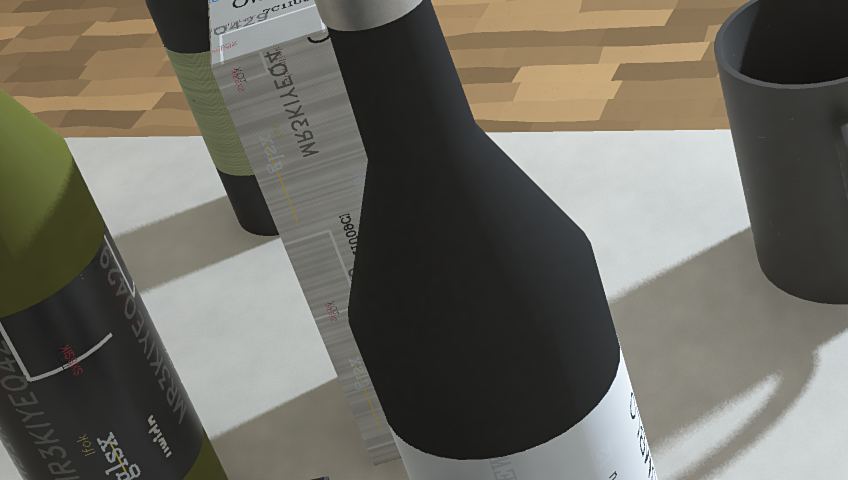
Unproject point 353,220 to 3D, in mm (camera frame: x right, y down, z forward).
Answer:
(-27, -8, 667)

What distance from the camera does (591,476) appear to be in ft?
1.685

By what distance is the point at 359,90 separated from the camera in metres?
0.458

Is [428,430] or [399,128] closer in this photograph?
[399,128]

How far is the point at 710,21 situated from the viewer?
2.215 m

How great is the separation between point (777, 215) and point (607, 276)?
0.332ft

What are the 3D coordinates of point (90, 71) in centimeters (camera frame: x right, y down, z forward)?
(-50.7, -25.6, 260.5)

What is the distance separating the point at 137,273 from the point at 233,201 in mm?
65

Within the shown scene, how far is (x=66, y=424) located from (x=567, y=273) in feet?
0.855

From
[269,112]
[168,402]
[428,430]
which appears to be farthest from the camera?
[168,402]

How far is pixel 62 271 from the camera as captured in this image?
637 millimetres

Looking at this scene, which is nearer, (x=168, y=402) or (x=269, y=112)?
(x=269, y=112)

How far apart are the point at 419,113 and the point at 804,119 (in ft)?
0.897

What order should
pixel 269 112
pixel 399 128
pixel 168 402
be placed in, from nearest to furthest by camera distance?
pixel 399 128 < pixel 269 112 < pixel 168 402

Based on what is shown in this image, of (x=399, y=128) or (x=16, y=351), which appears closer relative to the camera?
(x=399, y=128)

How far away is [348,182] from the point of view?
2.157 ft

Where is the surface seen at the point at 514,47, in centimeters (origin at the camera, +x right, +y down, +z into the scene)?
(12.2, -25.9, 230.3)

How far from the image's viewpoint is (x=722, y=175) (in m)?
0.837

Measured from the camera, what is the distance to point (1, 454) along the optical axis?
0.820m

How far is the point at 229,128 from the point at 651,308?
239mm

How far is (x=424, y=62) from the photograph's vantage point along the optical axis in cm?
45.3

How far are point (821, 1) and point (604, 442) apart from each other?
0.307 m

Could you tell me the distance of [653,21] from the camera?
2.255 meters
